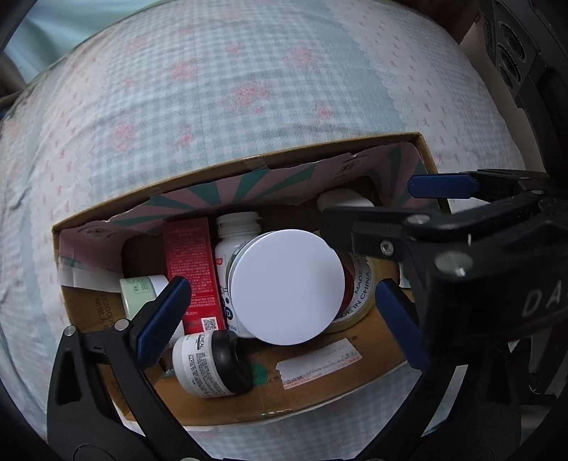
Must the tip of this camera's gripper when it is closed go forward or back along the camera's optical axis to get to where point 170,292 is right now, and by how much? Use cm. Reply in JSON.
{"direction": "back", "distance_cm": 3.8}

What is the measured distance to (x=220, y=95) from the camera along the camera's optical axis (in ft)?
0.750

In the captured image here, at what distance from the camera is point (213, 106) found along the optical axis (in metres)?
0.226

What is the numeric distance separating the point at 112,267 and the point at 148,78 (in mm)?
256

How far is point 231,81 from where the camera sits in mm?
233

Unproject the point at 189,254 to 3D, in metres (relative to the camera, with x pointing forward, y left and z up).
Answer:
(0.167, 0.079, -0.031)

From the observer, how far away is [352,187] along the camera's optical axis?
22.9cm

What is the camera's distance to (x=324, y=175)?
170mm

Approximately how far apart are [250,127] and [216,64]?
12.1 cm

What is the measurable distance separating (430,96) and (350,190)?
273mm

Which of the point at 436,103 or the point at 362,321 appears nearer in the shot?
the point at 362,321

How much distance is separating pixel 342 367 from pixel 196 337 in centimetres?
11.2

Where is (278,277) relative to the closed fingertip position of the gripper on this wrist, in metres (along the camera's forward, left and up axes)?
(-0.014, 0.003, 0.002)

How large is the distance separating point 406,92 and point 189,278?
0.383m

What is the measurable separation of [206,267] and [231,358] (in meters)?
0.076

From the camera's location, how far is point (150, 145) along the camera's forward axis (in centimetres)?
21.1

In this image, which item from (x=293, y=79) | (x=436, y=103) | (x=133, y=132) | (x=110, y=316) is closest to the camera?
(x=110, y=316)

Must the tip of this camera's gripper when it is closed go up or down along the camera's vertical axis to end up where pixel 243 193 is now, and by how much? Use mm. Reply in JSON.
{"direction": "up", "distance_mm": 53}

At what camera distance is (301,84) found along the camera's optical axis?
0.798 feet

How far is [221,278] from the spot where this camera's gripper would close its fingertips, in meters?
0.067

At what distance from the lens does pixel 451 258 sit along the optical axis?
0.045 metres

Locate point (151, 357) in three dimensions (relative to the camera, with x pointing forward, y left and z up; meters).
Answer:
(0.065, 0.056, -0.059)

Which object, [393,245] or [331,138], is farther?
[331,138]

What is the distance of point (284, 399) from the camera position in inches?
4.57

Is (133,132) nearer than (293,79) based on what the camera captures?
Yes

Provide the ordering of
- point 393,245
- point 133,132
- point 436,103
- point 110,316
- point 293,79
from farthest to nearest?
point 436,103 → point 293,79 → point 133,132 → point 110,316 → point 393,245

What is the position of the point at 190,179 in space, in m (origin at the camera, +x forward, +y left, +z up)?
(0.122, 0.057, 0.023)
